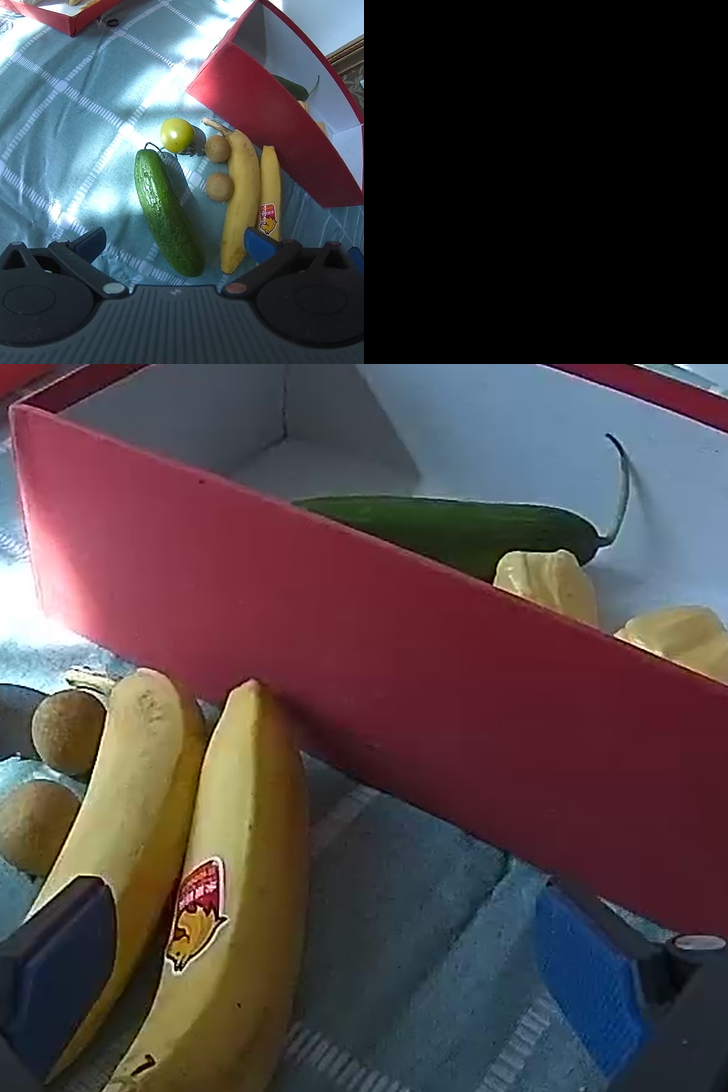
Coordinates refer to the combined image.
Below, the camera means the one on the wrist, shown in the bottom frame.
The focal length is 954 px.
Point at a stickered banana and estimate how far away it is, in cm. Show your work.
Location: (234, 926)
Endpoints: (172, 918), (302, 961)
Apparent size = √((302 - 172)² + (961 - 918)²) = 137 px
True size ≈ 3.7 cm
Depth = focal length · true size / apparent size = 954 · 3.7 / 137 = 25.8 cm
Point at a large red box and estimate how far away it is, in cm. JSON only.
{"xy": [463, 659], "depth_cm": 26.3}
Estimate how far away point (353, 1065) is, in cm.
24.5
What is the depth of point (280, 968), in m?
0.237
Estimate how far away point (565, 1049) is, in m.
0.251
